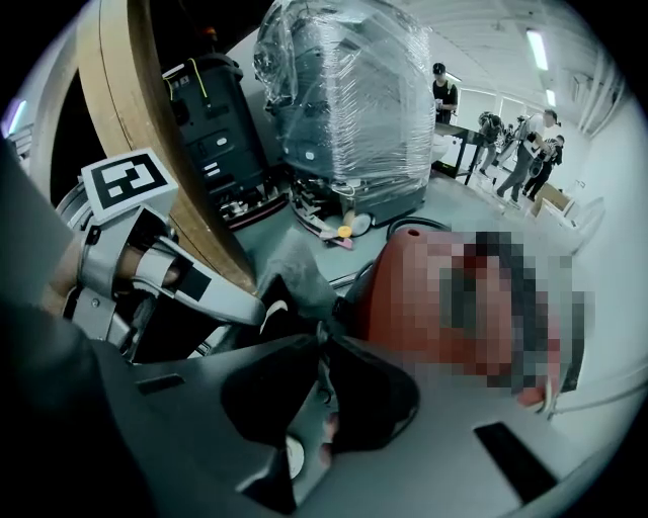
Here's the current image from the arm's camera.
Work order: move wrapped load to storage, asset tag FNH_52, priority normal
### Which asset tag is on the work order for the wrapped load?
The asset tag is FNH_52.

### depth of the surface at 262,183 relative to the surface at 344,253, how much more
17.6cm

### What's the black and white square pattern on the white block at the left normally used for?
It's a fiducial marker, normally used so a camera can track position and orientation.

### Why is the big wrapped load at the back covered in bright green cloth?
It isn't; the wrap is clear plastic.

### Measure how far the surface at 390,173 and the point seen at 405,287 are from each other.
63.5cm

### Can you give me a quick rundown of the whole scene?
It's a fisheye view of a white-walled workspace, with dark gripper jaws at the bottom and a device carrying a black and white marker on the left. A large load in clear plastic wrap stands near a dark case, and a reddish object on the right is partly pixelated. A few people are standing in the background.

